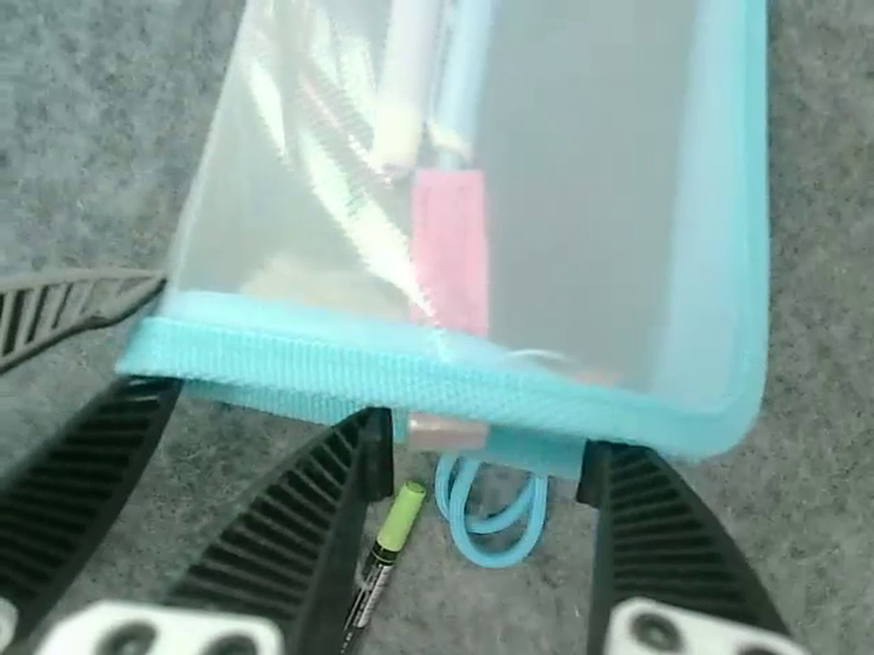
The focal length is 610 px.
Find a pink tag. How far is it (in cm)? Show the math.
Location: (451, 239)
Edge pixels: (411, 253), (486, 253)
Span in the image = 486 − 411 = 75 px
True span ≈ 2.0 cm
Depth = focal length × true span / span in the image = 610 × 2.0 / 75 = 16.3 cm
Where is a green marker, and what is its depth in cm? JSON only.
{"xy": [392, 535], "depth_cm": 22.6}
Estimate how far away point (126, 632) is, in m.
0.07
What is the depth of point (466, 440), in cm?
12.5
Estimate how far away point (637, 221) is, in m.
0.17
